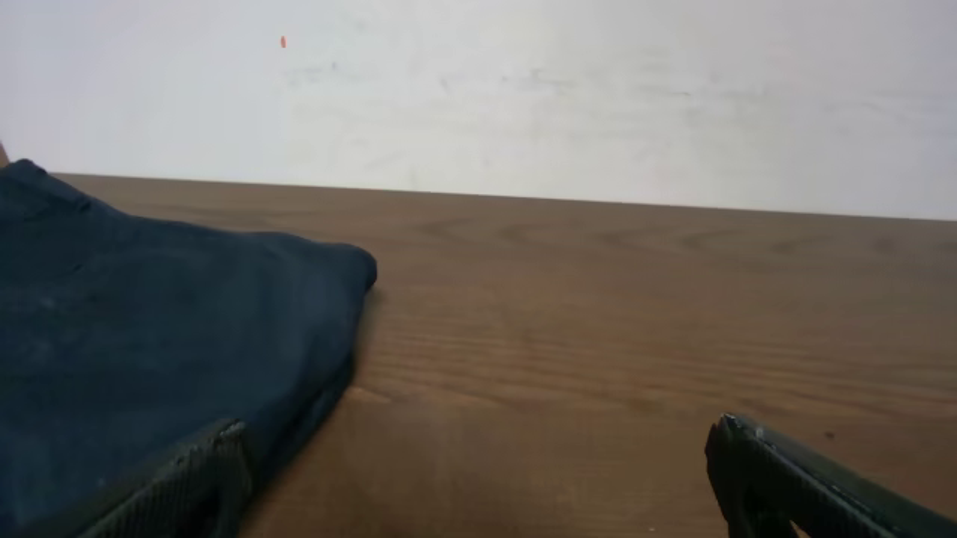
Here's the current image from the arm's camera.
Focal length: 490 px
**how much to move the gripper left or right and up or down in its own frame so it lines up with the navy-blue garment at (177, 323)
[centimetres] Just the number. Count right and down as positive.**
-15.7, 6.2

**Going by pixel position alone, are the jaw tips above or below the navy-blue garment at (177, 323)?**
below

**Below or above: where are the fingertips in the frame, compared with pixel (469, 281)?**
below

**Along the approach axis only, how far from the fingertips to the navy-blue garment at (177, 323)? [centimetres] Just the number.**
13.9

